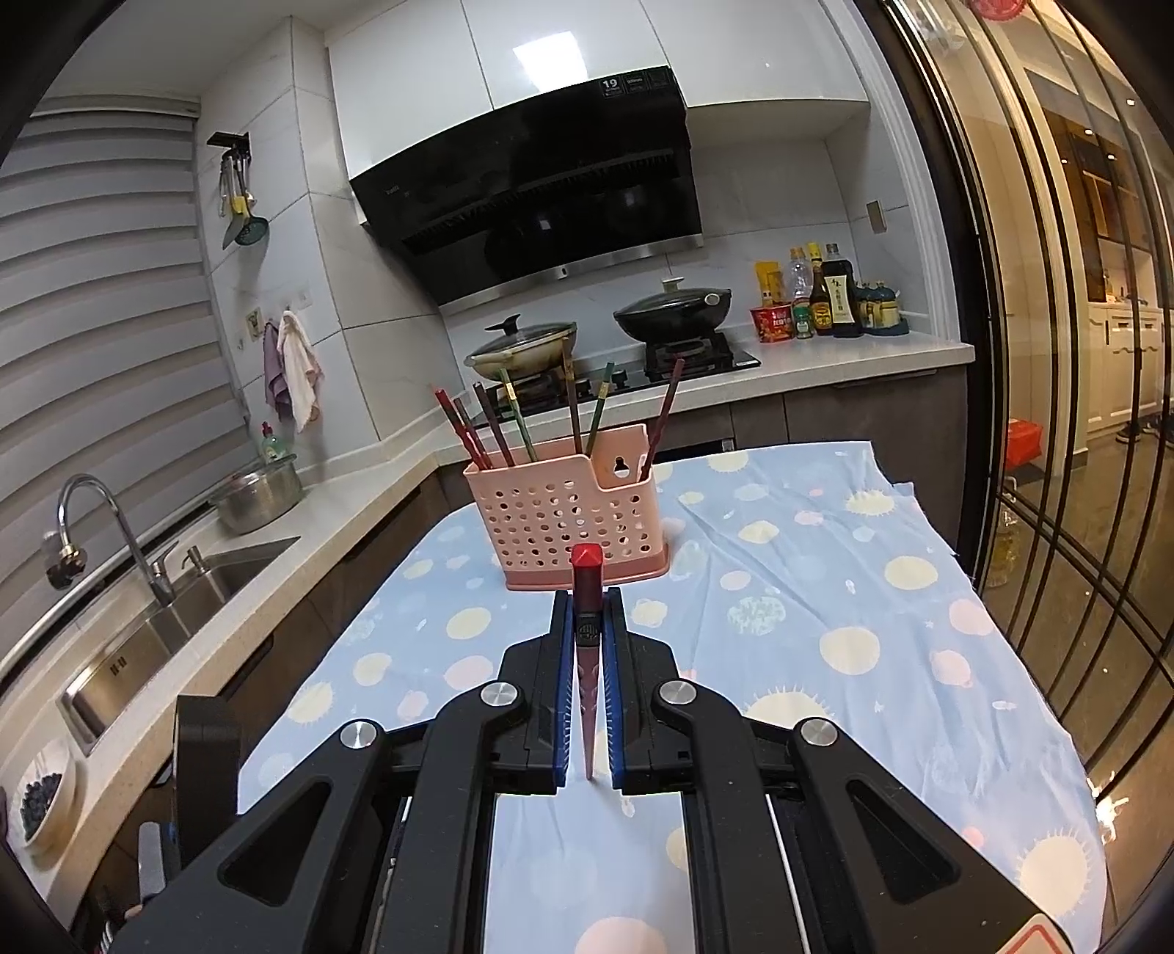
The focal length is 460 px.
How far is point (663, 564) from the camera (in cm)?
46.6
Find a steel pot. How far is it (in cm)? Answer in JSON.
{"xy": [679, 312], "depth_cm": 101.2}
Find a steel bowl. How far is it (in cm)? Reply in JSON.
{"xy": [258, 494], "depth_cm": 85.0}
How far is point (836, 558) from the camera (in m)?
0.396
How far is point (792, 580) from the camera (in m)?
0.389
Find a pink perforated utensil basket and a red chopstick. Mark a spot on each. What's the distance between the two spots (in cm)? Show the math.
Pink perforated utensil basket: pixel (560, 501), depth ≈ 44.0 cm
Red chopstick: pixel (679, 369), depth ≈ 42.7 cm
Offset across the image ≈ 17.3 cm
Depth offset = 44.0 - 42.7 = 1.3 cm
Distance = √(offset across the image² + depth offset²) = √(17.3² + 1.3²) = 17.3 cm
